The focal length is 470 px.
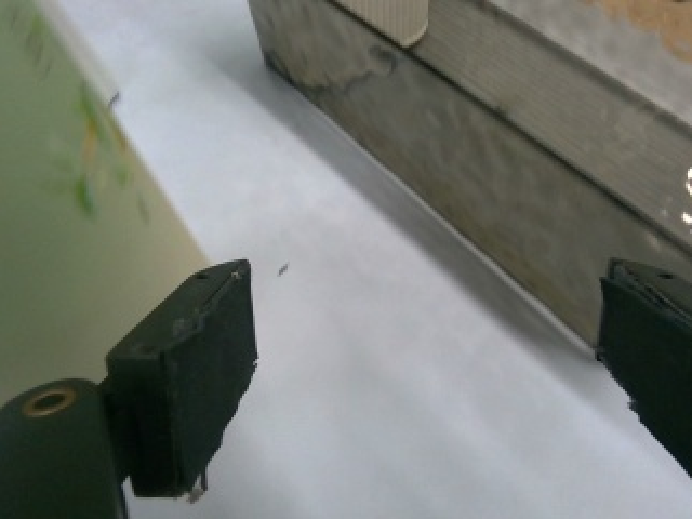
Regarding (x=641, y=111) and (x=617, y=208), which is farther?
(x=641, y=111)

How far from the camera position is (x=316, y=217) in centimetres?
23.1

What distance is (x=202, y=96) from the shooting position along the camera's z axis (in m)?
0.279

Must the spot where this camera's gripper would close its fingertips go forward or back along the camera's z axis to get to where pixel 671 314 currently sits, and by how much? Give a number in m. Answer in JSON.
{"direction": "back", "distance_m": 0.040}

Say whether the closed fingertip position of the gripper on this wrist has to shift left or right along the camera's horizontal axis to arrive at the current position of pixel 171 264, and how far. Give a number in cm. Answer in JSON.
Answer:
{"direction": "left", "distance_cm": 6.5}

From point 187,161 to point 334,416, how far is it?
155 mm

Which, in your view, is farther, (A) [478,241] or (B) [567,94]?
(B) [567,94]

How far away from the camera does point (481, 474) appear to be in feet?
0.557

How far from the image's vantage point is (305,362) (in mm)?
196

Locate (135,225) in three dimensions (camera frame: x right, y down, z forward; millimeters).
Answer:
(-49, -8, 114)

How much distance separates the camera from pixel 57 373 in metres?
0.116

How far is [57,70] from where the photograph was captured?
0.088m

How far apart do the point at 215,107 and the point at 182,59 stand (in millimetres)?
49

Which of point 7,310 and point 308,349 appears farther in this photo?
point 308,349

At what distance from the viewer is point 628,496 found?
0.162 metres

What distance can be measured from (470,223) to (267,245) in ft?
0.310

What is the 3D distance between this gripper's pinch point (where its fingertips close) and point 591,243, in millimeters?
72

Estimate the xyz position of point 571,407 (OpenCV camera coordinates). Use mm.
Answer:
(89, 59, 178)

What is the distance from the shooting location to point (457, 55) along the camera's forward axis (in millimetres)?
281

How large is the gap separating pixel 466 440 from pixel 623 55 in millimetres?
229

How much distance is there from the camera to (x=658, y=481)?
163 mm

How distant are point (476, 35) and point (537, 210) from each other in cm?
18.0

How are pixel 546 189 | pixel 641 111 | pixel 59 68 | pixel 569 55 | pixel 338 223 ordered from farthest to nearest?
pixel 569 55
pixel 641 111
pixel 338 223
pixel 546 189
pixel 59 68

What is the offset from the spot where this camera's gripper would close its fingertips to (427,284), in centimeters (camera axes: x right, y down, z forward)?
(1.8, 0.5, 9.8)

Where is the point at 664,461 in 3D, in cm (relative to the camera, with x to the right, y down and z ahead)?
(12.0, 7.6, 16.6)

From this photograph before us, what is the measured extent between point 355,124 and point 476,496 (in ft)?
0.573

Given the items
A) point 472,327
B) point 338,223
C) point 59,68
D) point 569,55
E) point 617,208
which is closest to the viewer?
point 59,68
